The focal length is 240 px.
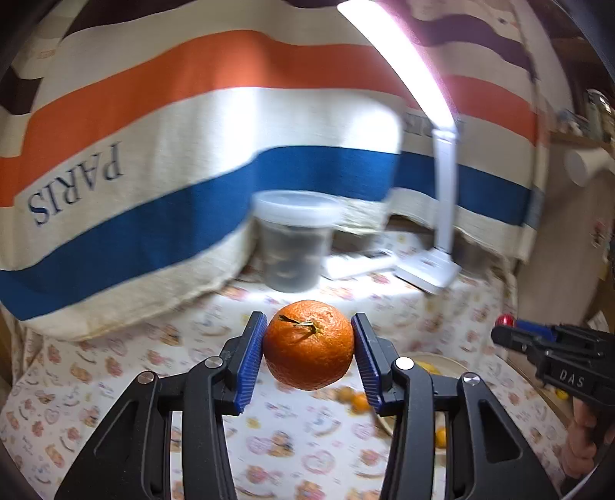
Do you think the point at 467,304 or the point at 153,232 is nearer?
the point at 153,232

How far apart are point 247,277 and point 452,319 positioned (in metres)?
0.364

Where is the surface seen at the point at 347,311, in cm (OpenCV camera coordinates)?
(5.5, 7.2, 30.4)

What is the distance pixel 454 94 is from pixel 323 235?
0.296m

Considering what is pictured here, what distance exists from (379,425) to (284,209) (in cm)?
30.6

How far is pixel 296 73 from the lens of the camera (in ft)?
0.759

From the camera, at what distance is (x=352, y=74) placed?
0.744 feet

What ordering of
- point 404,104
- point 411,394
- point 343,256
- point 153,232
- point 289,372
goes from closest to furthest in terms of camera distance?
point 411,394 < point 289,372 < point 153,232 < point 404,104 < point 343,256

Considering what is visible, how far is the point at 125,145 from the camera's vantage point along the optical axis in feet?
0.519

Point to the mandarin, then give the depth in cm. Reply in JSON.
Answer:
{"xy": [308, 344], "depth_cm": 9.4}

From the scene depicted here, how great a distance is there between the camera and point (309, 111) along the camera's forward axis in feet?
0.867

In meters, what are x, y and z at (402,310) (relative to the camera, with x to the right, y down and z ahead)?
(0.145, 0.081, 0.328)

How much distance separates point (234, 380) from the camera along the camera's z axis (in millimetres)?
70

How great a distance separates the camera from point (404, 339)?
1.149 feet

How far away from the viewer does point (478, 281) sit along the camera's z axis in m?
0.369

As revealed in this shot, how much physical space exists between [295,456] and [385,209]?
1.130ft

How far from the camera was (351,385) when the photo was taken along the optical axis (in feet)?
1.042
